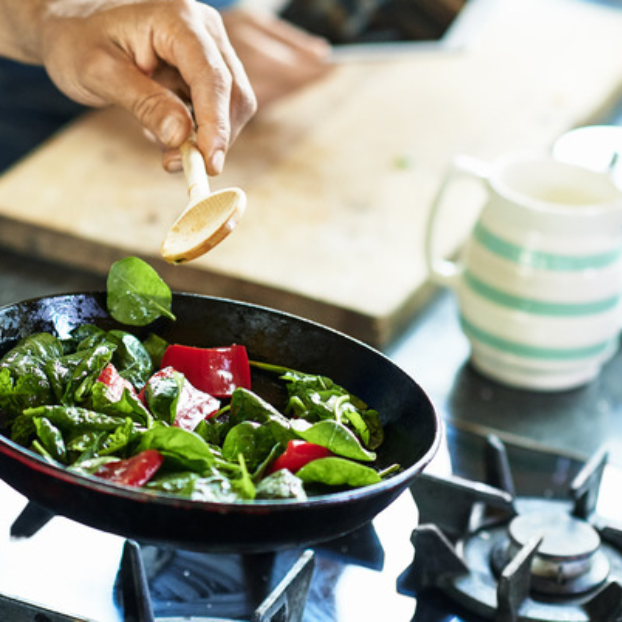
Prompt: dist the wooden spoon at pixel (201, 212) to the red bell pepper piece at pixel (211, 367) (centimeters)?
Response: Around 9 centimetres.

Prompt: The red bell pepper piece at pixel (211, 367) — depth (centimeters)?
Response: Around 109 centimetres.

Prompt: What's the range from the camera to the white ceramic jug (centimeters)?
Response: Around 129 centimetres.

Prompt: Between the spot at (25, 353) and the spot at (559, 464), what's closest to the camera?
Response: The spot at (25, 353).

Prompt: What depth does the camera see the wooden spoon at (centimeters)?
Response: Around 110 centimetres.

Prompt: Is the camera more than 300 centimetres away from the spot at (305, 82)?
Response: No.

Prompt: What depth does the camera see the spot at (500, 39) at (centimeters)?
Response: Around 188 centimetres.

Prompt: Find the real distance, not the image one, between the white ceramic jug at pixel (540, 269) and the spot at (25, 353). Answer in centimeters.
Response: Around 38 centimetres.

